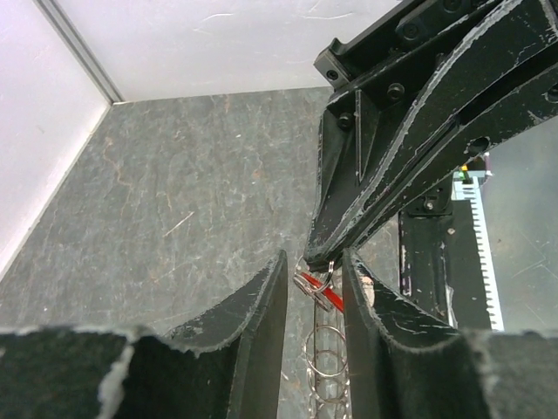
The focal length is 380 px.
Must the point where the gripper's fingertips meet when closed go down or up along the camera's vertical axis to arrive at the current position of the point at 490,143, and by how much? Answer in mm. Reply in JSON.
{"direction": "up", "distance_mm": 45}

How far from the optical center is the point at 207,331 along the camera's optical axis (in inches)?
2.95

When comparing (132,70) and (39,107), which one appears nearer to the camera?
(39,107)

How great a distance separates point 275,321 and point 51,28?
1.006 metres

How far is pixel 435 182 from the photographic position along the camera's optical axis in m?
0.147

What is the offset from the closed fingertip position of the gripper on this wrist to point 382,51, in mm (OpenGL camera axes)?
(34, 93, -22)

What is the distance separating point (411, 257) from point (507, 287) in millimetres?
137

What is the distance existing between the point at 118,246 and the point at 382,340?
0.714 meters

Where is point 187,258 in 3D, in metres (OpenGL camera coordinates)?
(-0.153, -0.083, -0.654)

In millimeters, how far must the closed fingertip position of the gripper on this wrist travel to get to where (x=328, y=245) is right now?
8

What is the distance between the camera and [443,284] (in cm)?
51.6

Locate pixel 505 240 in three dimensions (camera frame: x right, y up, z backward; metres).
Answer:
(0.339, -0.046, -0.530)

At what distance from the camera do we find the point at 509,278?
49.5 centimetres

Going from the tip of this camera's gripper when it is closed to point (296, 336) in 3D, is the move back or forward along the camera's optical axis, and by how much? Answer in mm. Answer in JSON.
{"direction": "forward", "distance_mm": 379}

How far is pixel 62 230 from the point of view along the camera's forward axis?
768 millimetres

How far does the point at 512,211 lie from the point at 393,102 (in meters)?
0.501

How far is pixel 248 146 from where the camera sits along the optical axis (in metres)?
0.786

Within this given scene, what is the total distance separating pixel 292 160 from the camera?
73.3cm

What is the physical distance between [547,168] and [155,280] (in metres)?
0.679

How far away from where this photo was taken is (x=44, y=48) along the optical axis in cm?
85.5

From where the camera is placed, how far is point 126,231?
72.5 cm

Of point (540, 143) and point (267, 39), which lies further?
point (267, 39)

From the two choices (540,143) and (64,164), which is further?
(64,164)

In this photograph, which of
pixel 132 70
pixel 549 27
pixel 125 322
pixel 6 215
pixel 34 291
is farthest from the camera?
pixel 132 70

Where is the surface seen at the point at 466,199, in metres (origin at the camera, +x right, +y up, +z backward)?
(0.307, 0.016, -0.586)

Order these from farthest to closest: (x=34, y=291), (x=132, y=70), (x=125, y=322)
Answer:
(x=132, y=70) → (x=34, y=291) → (x=125, y=322)

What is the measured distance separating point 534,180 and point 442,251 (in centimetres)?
20.9
